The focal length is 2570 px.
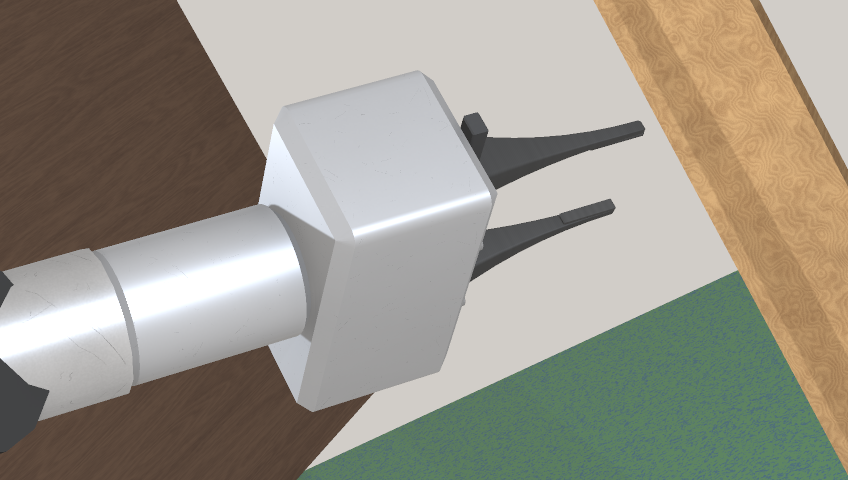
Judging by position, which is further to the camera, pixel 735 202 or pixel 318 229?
pixel 735 202

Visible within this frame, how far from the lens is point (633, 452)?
436.7cm

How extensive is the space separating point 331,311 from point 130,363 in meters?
0.069

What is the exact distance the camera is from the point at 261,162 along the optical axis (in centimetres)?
575.9

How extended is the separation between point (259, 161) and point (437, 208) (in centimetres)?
494.2

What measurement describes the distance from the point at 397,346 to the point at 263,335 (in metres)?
0.056

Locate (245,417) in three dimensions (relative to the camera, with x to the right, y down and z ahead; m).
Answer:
(-0.371, 0.369, 5.348)

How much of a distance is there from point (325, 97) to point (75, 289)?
0.104m

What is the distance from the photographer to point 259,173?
573.5 centimetres

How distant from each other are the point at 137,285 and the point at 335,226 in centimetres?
6.7

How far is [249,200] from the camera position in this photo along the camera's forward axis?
5.662 m

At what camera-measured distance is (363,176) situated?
32.69 inches

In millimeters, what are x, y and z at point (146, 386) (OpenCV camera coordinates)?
(-551, 291, 5107)

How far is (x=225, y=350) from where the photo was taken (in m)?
0.849

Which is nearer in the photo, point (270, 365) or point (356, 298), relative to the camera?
point (356, 298)

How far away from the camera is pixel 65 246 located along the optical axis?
5.056 m

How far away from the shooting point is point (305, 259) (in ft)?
2.790

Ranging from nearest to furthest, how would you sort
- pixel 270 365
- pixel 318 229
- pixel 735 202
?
pixel 318 229 < pixel 735 202 < pixel 270 365

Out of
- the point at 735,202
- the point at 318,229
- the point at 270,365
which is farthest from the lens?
the point at 270,365

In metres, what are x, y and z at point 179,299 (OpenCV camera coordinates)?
(-0.079, 0.019, 0.832)

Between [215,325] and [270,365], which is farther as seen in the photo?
[270,365]

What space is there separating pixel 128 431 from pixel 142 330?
4221 mm

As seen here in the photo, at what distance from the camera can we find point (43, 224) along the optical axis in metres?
5.024
